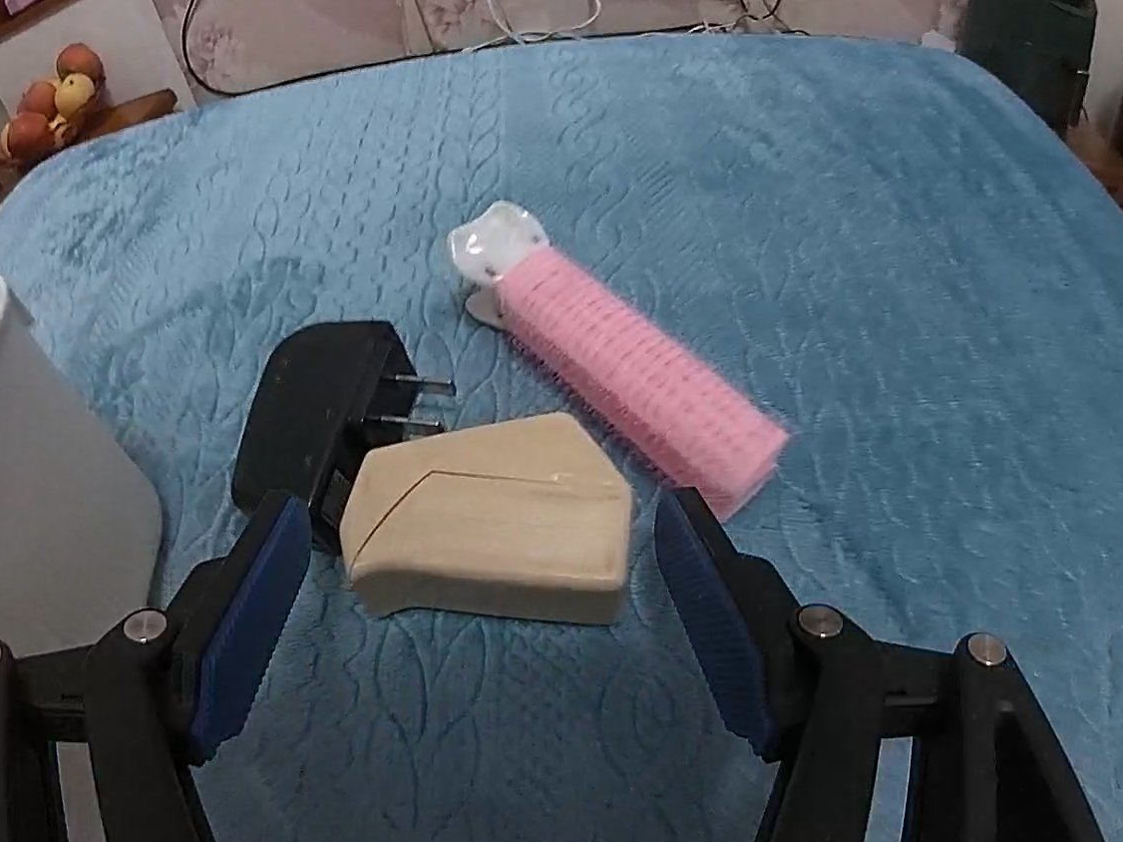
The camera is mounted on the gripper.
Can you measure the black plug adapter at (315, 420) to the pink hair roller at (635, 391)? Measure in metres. I'd say 0.076 m.
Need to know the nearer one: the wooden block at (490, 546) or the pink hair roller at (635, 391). I'd say the wooden block.
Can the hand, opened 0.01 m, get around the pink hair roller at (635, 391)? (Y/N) N
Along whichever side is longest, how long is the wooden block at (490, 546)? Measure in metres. Probably 0.059 m.
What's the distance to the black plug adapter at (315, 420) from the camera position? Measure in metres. About 0.143 m.
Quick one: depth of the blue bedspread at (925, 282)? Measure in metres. Approximately 0.166 m.
